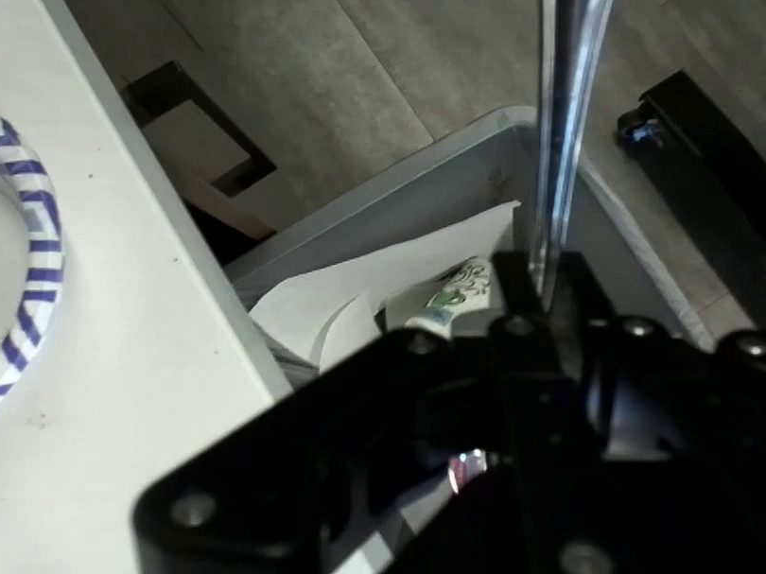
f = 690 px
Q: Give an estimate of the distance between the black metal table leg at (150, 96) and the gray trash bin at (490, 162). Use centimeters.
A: 32.2 centimetres.
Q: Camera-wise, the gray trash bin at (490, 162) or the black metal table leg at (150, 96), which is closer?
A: The black metal table leg.
